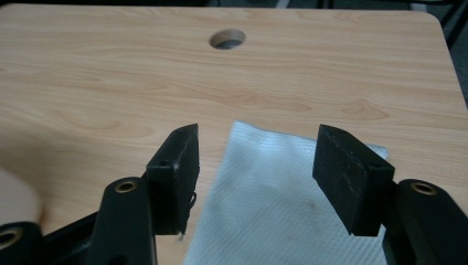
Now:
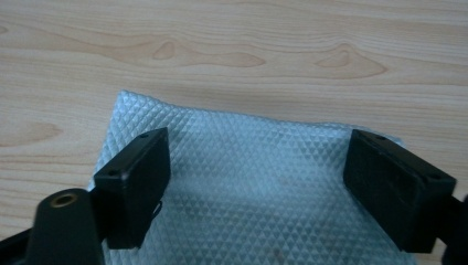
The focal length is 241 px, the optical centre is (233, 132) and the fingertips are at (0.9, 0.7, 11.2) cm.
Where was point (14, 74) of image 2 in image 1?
[172, 110]
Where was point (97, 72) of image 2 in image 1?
[215, 110]
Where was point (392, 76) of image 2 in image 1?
[391, 120]
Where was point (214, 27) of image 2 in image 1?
[281, 87]
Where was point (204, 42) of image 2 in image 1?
[275, 96]
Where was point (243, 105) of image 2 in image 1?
[295, 131]
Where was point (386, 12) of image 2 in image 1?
[393, 80]
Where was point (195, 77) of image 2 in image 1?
[270, 115]
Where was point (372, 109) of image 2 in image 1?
[375, 138]
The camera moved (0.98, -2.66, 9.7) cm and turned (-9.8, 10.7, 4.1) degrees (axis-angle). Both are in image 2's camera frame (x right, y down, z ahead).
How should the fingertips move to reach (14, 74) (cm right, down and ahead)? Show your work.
Same point in image 1: (172, 110)
Lens distortion: small
Corrected for the turn = (172, 110) rotated by (9.8, -10.7, -4.1) degrees = (115, 71)
Parallax in x = 115 - 14 = 101 px
Pixels from centre = 115 - 233 = -118 px
Depth = (focal length * move right - pixels from centre * move ahead) / parallax = (241 * 0.98 - (-118) * 9.7) / 101 = (236.18 - (-1144.6)) / 101 = 1380.78 / 101 = 13.7 cm
Right of the camera ~ -12.6 cm
Down from the camera ~ -3.3 cm
From the fingertips = (right, down, depth) - fingertips = (-12.6, -3.3, 13.7) - (0.9, 0.7, 11.2) = (-13.5, -4.0, 2.5) cm
Would closing now pinch that exact spot? no
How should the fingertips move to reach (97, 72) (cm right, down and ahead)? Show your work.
Same point in image 1: (215, 110)
Lens distortion: small
Corrected for the turn = (215, 110) rotated by (9.8, -10.7, -4.1) degrees = (164, 69)
Parallax in x = 164 - 97 = 67 px
Pixels from centre = 164 - 233 = -69 px
Depth = (focal length * move right - pixels from centre * move ahead) / parallax = (241 * 0.98 - (-69) * 9.7) / 67 = (236.18 - (-669.3)) / 67 = 905.48 / 67 = 13.5 cm
Right of the camera = (x - centre x) * depth / focal length = (97 - 233) * 13.5 / 241 = -7.6 cm
Down from the camera = (y - centre y) * depth / focal length = (72 - 132) * 13.5 / 241 = -3.4 cm
From the fingertips = (right, down, depth) - fingertips = (-7.6, -3.4, 13.5) - (0.9, 0.7, 11.2) = (-8.5, -4.1, 2.3) cm
Would closing now pinch that exact spot? no
